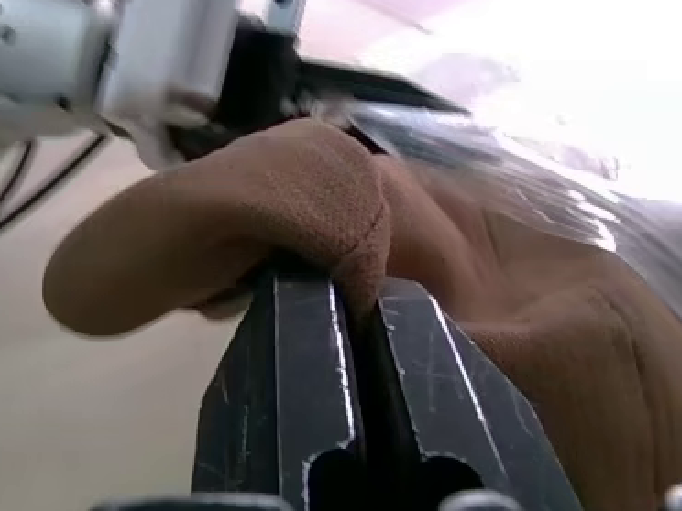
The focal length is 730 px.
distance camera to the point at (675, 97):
0.437m
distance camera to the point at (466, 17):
0.559m
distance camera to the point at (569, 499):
0.065m
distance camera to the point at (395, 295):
0.086m
